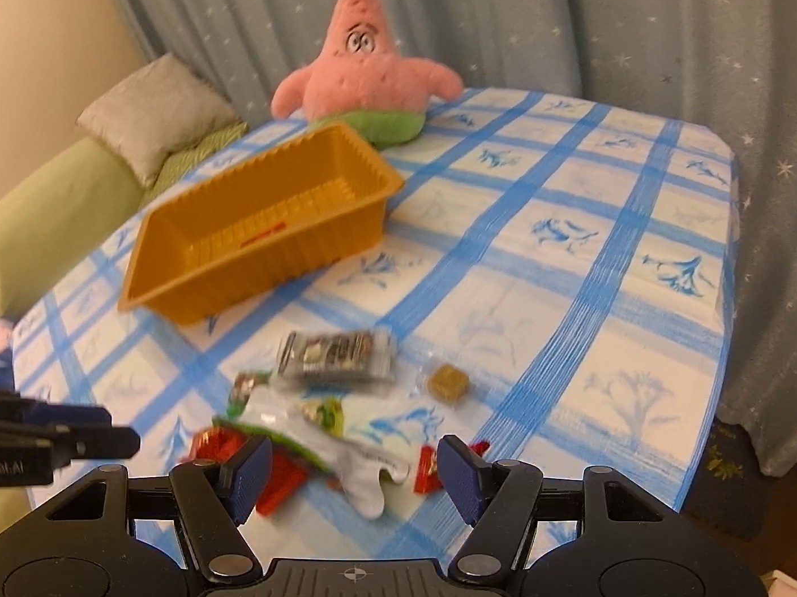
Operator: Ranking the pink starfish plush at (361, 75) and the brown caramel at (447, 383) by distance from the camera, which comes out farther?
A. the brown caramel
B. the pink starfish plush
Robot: B
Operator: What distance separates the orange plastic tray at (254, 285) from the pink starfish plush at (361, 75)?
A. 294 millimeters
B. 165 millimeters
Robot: A
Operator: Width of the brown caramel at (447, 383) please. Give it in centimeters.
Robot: 2.5 centimeters
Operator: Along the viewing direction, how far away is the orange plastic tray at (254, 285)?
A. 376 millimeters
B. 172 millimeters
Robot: A
